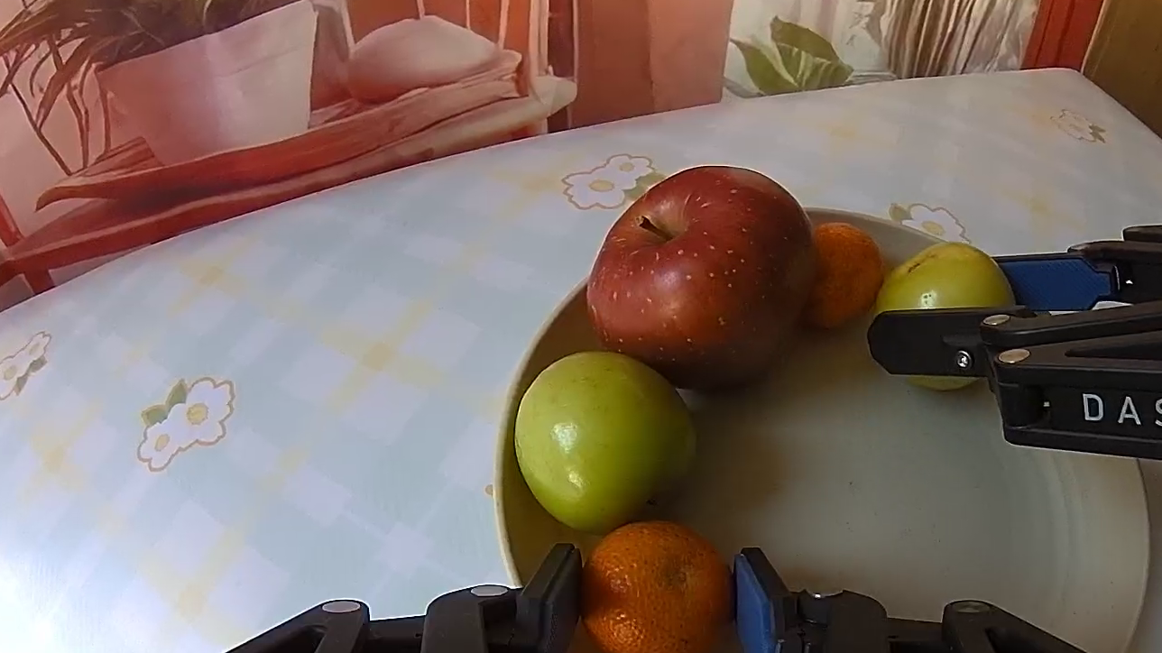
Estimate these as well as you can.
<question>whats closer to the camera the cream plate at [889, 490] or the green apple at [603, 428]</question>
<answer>the green apple</answer>
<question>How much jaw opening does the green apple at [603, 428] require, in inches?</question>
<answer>1.7 inches</answer>
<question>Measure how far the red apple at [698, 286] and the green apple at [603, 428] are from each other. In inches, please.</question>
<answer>1.7 inches</answer>
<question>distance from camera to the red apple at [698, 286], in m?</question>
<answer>0.171 metres</answer>
